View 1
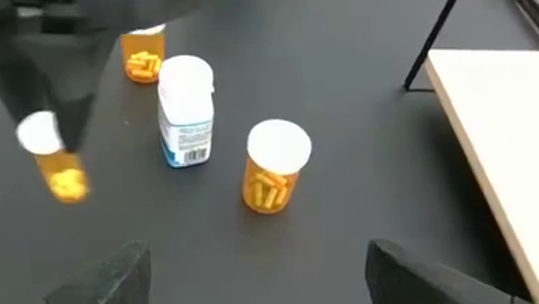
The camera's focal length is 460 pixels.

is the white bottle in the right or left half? left
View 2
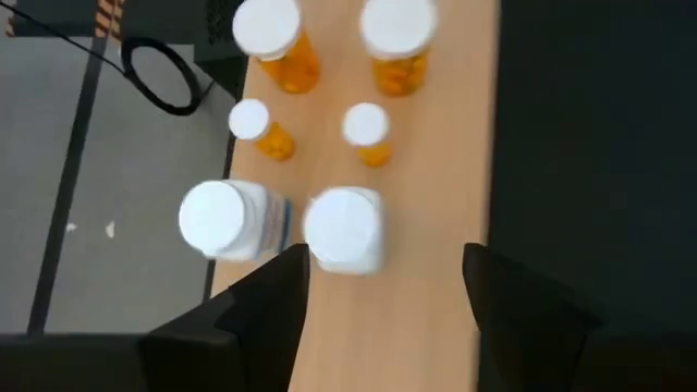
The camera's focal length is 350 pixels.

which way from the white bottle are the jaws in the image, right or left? right
